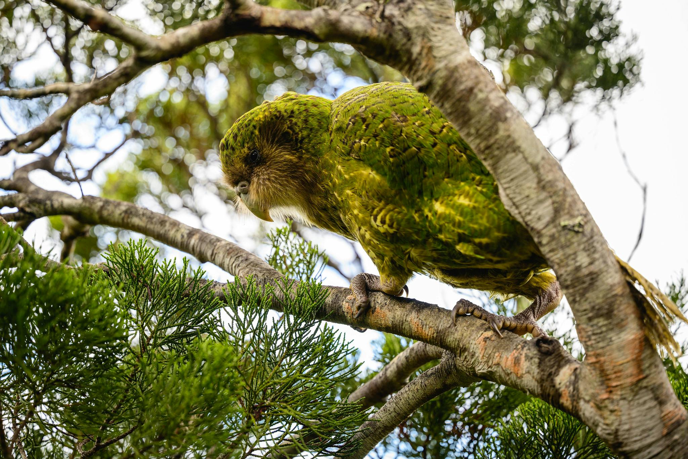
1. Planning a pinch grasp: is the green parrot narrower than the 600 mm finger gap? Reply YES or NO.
YES
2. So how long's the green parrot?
Maybe 570 mm.
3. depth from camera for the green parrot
Maybe 835 mm.
